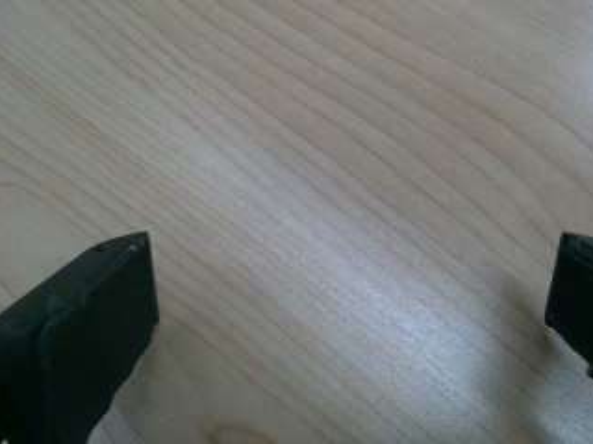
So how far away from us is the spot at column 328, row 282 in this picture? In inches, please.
Roughly 4.2 in
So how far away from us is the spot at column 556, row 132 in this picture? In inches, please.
Roughly 4.8 in
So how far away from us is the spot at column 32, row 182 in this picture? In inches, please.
Roughly 4.9 in
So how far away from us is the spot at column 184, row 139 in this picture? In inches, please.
Roughly 5.1 in
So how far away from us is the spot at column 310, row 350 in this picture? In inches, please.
Roughly 3.9 in
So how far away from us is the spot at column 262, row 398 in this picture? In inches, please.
Roughly 3.8 in
